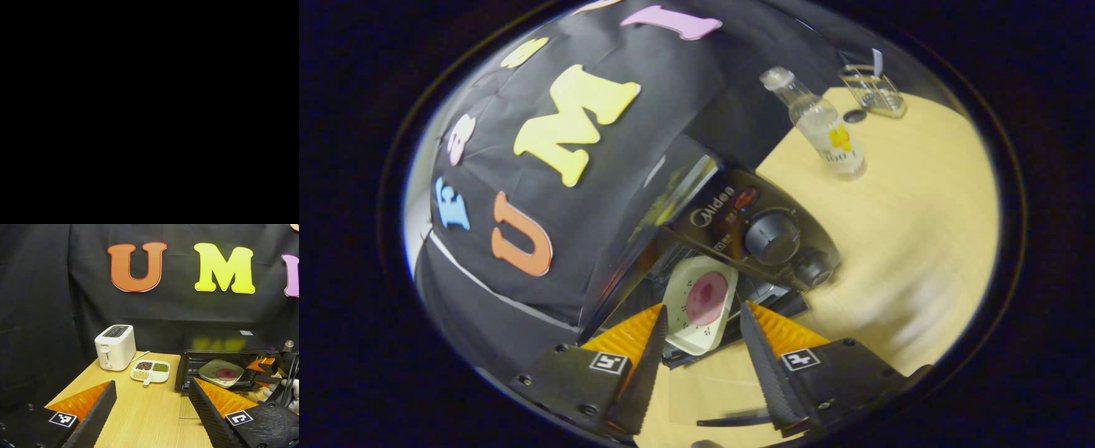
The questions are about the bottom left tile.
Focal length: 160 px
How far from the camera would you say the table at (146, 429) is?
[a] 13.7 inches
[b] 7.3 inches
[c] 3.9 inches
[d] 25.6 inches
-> [a]
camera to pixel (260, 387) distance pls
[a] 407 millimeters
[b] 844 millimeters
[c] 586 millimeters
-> [a]
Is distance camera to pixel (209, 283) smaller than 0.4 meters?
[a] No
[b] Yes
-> [a]
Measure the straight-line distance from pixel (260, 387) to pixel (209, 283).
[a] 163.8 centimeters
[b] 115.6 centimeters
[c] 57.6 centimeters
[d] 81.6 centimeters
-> [c]
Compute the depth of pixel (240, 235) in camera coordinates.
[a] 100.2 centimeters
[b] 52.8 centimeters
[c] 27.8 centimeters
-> [b]
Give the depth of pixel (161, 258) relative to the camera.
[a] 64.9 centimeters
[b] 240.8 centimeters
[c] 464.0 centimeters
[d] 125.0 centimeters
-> [a]
